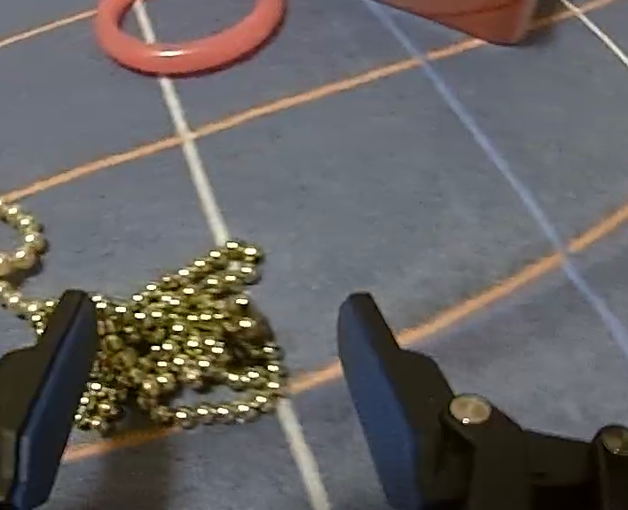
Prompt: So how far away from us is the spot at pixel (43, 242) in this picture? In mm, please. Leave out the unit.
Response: 148

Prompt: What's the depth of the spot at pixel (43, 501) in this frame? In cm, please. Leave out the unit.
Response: 7.0

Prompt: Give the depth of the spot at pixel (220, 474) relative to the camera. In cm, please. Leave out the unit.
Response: 12.0

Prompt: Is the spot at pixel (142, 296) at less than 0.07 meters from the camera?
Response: No.

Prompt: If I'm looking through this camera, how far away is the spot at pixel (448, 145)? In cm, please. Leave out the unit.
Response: 17.0

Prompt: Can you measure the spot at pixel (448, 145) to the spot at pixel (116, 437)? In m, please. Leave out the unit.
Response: 0.130

